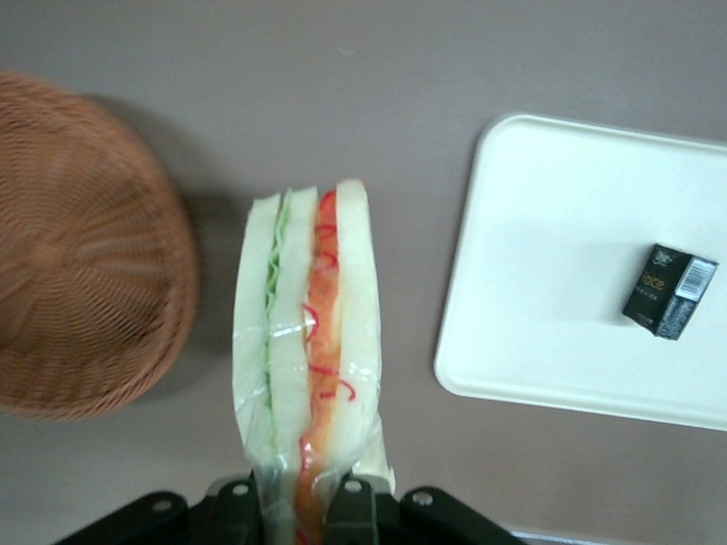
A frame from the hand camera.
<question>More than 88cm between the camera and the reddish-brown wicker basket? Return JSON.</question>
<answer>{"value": false}</answer>
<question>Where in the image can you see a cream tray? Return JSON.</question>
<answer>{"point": [545, 261]}</answer>
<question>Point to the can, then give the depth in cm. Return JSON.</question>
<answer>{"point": null, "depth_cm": null}</answer>
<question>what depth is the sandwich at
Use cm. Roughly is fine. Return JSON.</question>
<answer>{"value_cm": 14}</answer>
